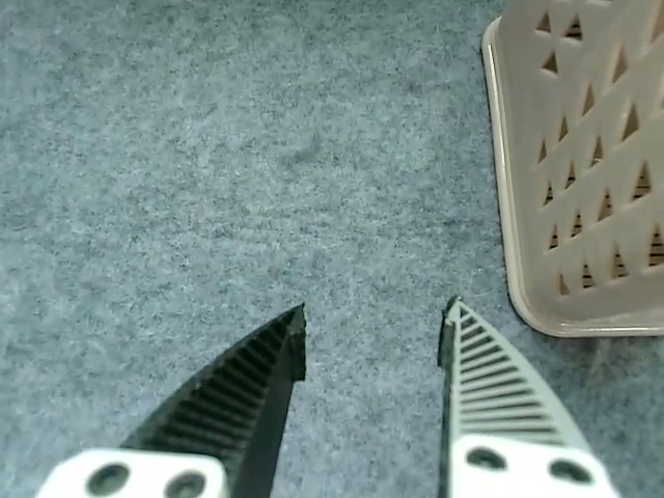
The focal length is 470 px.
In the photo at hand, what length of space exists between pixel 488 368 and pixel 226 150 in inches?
5.68

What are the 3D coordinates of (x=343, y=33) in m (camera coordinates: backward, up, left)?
(-0.214, 0.098, -0.006)

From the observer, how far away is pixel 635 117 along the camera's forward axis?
0.112 m

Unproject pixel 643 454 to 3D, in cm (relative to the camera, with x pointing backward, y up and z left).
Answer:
(-16.8, -7.4, -11.2)

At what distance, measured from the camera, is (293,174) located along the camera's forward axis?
7.72 inches

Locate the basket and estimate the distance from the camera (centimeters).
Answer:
(581, 156), 13.6 centimeters

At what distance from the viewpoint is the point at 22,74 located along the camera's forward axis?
8.21 inches

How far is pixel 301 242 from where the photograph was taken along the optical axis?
7.43 inches

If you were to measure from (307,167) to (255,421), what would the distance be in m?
0.130

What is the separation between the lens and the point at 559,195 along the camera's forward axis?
0.489 feet

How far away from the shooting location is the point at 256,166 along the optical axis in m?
0.197

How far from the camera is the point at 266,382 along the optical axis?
9.6cm

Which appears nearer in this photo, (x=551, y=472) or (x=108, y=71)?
(x=551, y=472)

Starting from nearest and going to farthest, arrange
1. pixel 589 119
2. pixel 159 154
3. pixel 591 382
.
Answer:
pixel 589 119
pixel 591 382
pixel 159 154

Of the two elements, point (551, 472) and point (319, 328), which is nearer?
point (551, 472)

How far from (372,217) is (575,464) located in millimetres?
131

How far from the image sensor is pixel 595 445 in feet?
0.552

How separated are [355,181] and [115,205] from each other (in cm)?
9.9
